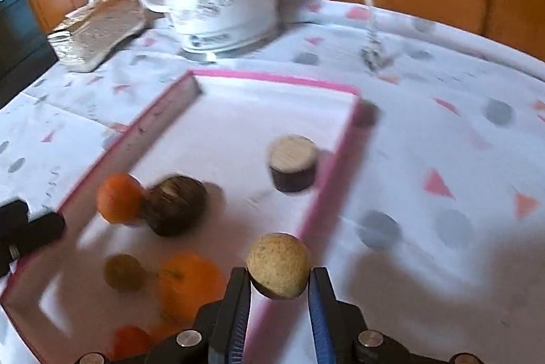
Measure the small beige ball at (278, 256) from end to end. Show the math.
Real span: about 2.5 cm
Edges: (278, 233), (278, 298)
Span in pixels = 298 - 233 = 65 px
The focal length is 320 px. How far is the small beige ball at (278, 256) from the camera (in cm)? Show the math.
Depth = focal length * real span / span in pixels = 320 * 2.5 / 65 = 12.3 cm
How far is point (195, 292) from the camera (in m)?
0.16
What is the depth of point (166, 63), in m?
0.42
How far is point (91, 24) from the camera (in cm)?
44.5
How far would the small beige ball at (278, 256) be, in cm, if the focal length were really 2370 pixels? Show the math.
Depth = focal length * real span / span in pixels = 2370 * 2.5 / 65 = 91.2 cm
